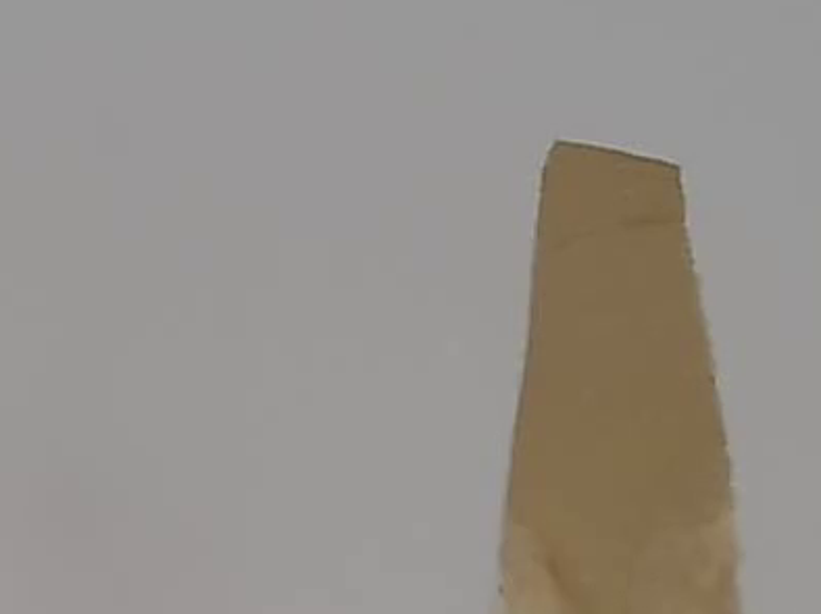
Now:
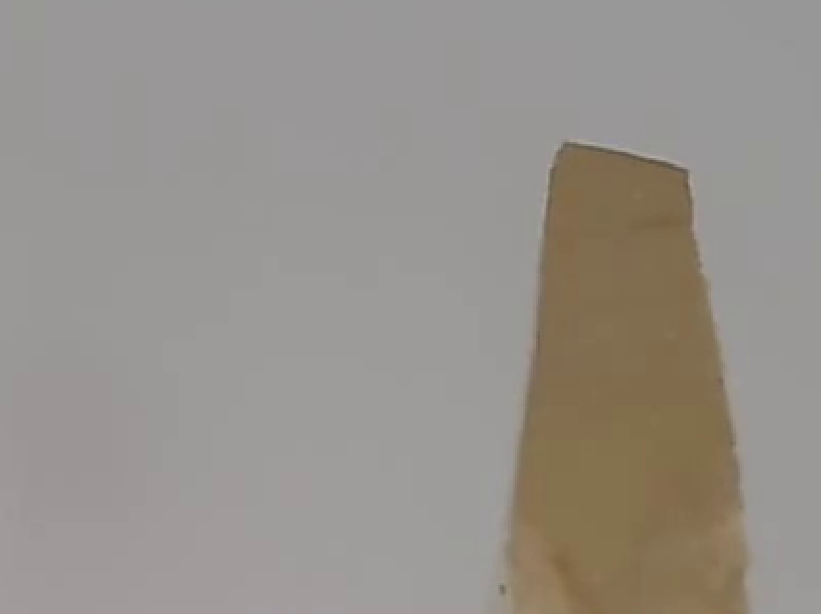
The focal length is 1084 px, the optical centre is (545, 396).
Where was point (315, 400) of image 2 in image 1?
[328, 495]
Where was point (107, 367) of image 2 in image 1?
[117, 456]
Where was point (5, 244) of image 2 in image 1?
[12, 330]
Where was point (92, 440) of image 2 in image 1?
[105, 529]
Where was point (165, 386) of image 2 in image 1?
[177, 477]
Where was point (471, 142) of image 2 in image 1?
[478, 235]
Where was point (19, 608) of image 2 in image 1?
out of view
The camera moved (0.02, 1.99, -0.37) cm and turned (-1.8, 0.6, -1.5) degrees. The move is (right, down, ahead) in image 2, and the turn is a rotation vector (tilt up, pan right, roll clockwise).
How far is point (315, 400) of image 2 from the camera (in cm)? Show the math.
Same point in image 1: (328, 495)
Lens distortion: small
Corrected for the turn = (328, 495) rotated by (1.8, -0.6, 1.5) degrees = (315, 455)
Disparity in y = 455 - 400 = 55 px
Pixels from centre = 455 - 396 = 59 px
Depth = (focal length × move down - pixels from centre × move ahead) / disparity = (1084 × 1.99 - 59 × (-0.37)) / 55 = (2157.16 - (-21.83)) / 55 = 2178.99 / 55 = 39.6 cm
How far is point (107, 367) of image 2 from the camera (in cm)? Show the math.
Same point in image 1: (117, 456)
Lens distortion: too large to triangulate
Estimated depth ≈ 45.3 cm
